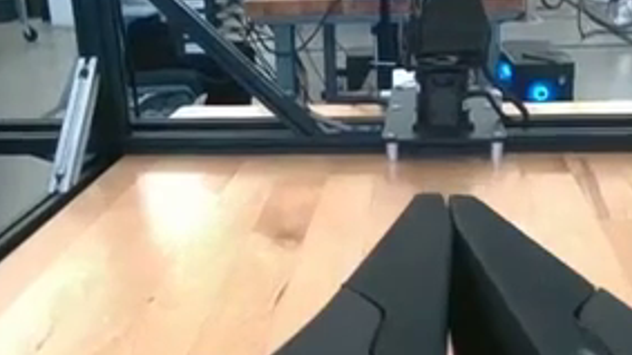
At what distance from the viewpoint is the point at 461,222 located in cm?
9.5

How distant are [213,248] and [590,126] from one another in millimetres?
460

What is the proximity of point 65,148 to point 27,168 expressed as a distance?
97 mm

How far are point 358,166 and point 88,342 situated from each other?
0.371 meters

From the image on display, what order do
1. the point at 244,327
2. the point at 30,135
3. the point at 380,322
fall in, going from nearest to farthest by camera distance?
1. the point at 380,322
2. the point at 244,327
3. the point at 30,135

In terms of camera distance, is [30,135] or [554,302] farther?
[30,135]

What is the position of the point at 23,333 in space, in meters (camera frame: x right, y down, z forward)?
(-0.201, 0.107, 0.532)

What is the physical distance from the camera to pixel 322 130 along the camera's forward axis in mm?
861

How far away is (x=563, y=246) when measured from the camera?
0.596 m

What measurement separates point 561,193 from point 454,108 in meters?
0.157

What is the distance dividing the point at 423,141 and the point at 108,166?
365 millimetres

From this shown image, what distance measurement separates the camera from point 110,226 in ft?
2.292

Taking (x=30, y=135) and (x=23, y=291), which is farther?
(x=30, y=135)

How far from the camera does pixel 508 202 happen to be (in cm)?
68.3

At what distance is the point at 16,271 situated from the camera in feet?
2.046

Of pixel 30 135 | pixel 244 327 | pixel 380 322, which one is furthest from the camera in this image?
pixel 30 135

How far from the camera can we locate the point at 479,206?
10.2cm

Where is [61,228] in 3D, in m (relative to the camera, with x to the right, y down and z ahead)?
(-0.233, 0.046, 0.699)

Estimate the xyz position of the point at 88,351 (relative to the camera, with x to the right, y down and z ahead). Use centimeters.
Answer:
(-14.9, 11.5, 50.6)

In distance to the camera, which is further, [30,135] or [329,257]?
[30,135]

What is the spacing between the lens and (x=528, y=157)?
78.7 centimetres

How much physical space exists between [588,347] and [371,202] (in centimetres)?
64.6

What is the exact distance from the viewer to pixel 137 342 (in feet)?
1.679
